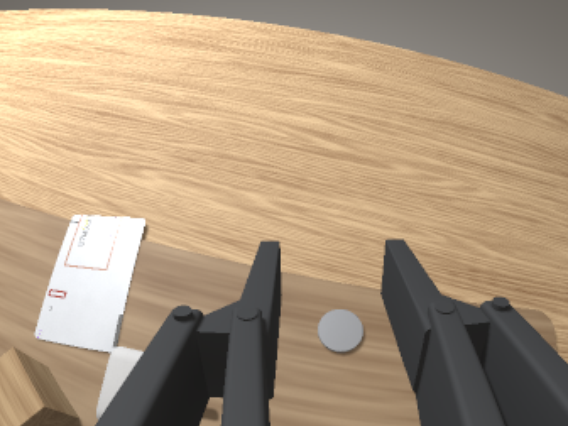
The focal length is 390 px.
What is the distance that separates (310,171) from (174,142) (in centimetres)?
10.2

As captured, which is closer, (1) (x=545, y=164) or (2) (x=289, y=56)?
(1) (x=545, y=164)

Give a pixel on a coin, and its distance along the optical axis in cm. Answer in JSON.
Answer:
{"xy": [340, 330], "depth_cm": 19.4}

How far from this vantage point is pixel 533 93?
328mm

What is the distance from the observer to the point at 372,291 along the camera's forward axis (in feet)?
0.685

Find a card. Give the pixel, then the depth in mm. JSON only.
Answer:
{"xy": [92, 283], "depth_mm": 208}

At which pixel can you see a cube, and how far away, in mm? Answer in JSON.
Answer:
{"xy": [21, 403], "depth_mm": 134}

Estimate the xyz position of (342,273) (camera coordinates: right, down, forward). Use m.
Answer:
(0.033, 0.034, 0.219)

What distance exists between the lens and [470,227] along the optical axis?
0.774ft

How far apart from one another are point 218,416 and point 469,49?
7.154 ft

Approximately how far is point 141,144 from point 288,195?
0.391 ft

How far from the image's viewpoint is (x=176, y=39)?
0.369 m

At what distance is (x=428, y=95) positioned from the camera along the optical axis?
31.6 cm

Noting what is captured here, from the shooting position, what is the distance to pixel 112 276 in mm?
211

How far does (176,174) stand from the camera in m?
0.260

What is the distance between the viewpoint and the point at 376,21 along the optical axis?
77.37 inches

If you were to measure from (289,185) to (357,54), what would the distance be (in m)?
0.176

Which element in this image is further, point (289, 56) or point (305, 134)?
point (289, 56)

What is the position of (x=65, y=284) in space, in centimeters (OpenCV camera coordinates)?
(-12.9, 4.4, 20.6)
